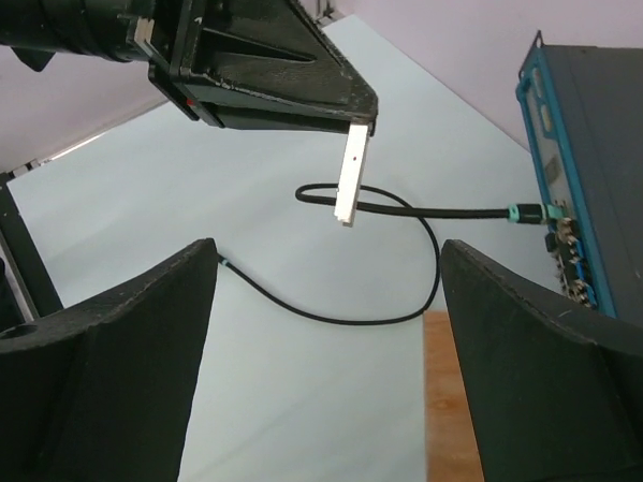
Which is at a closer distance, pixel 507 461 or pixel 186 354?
pixel 507 461

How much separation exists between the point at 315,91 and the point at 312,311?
0.415 metres

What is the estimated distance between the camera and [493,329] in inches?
4.17

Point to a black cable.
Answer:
(409,208)

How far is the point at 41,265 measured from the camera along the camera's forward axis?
0.603 metres

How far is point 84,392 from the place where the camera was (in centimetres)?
7.5

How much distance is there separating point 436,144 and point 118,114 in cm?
54.4

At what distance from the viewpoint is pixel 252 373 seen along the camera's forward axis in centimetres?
53.1

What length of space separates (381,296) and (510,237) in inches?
9.39

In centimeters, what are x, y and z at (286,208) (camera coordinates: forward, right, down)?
(69.6, -5.8, -5.3)

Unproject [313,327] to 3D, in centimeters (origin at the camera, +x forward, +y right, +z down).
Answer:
(56.9, -1.0, 11.8)

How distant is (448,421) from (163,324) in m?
0.460

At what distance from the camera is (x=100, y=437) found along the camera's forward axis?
0.265 ft

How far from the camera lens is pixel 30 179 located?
0.720 meters

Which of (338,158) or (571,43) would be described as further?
(338,158)

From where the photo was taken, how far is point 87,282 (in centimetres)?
59.4

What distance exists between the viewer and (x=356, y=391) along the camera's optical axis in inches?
20.28

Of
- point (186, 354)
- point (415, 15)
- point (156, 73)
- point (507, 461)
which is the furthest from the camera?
point (415, 15)
